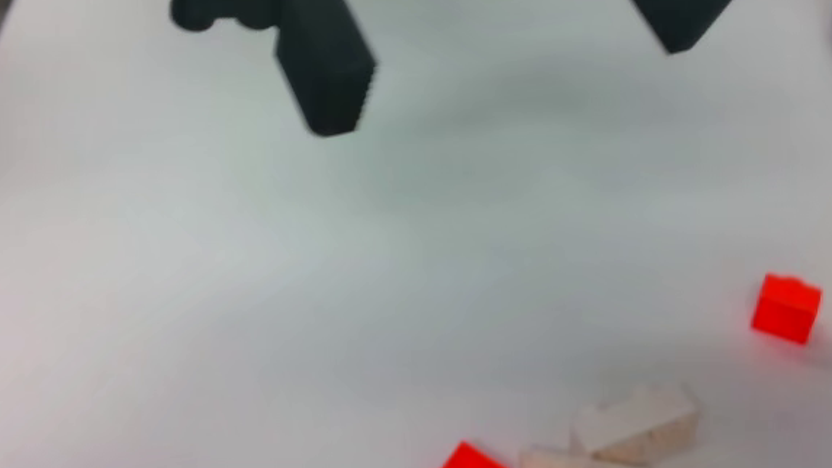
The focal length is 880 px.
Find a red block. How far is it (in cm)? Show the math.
Pixel: (789, 301)
Opposite edges: (778, 335), (796, 280)
Size in pixels = √((796 - 778)² + (335 - 280)²) = 58 px
Real size ≈ 1.6 cm
Depth = focal length × real size / size in pixels = 880 × 1.6 / 58 = 24.3 cm
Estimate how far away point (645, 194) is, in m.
0.292
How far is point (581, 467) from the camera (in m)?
0.214
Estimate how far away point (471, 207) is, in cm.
29.3
